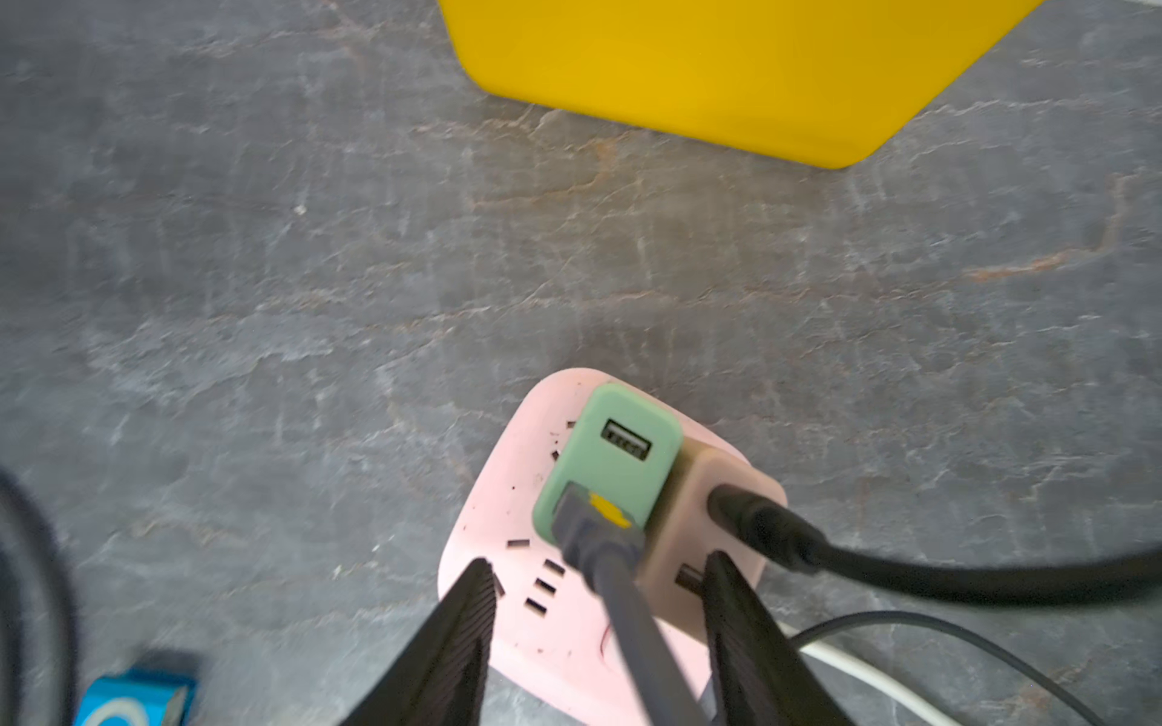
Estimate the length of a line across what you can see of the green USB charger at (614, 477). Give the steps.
True size ≈ 2.4 cm
Edge pixels: (562, 452), (657, 499)
Size in the image = √((657 − 562)² + (499 − 452)²) = 106 px
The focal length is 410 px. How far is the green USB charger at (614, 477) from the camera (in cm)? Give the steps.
Depth = focal length × true size ÷ size in the image = 410 × 2.4 ÷ 106 = 9.3 cm
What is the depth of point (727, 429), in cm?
17.4
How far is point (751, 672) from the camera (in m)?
0.06
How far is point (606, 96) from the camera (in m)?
0.18
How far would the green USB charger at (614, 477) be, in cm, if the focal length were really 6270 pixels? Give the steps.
Depth = focal length × true size ÷ size in the image = 6270 × 2.4 ÷ 106 = 142.0 cm
